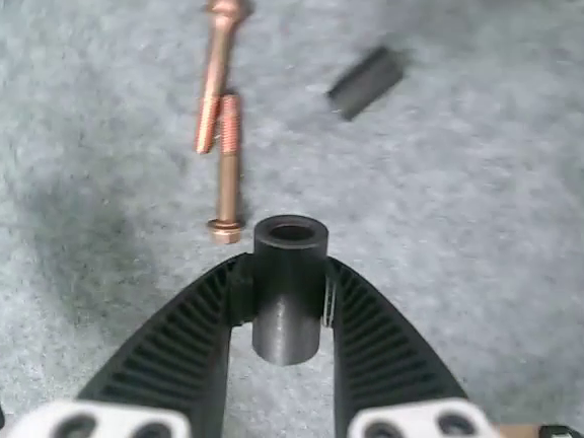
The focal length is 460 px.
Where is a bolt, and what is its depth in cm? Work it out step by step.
Position in the image: (225, 227)
Edges: (224, 95), (224, 242)
Apparent size = 242 − 95 = 147 px
True size ≈ 7.3 cm
Distance from the camera = focal length × true size ÷ apparent size = 460 × 7.3 ÷ 147 = 22.8 cm
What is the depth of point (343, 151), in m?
0.229
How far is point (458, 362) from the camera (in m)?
0.258
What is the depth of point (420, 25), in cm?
20.9
